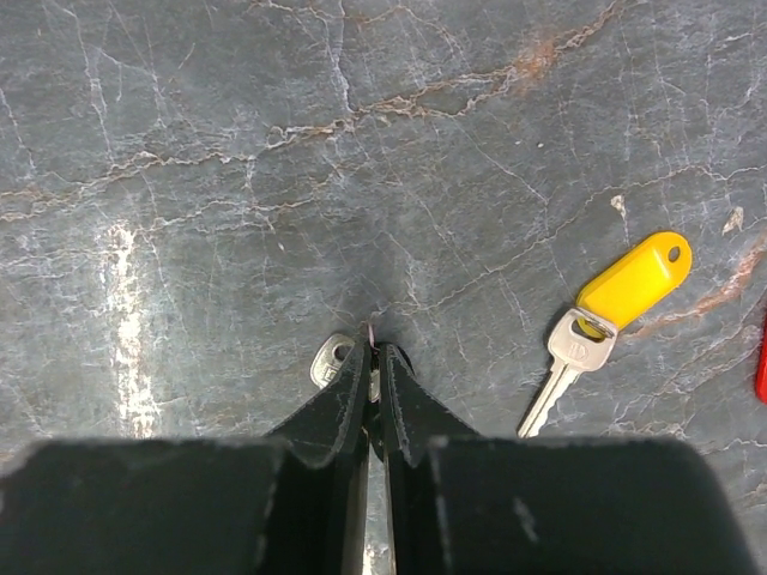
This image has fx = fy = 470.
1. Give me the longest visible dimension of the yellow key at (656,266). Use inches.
I'd put the yellow key at (656,266) at 1.7 in.
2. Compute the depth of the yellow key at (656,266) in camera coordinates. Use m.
The yellow key at (656,266) sits about 0.165 m away.
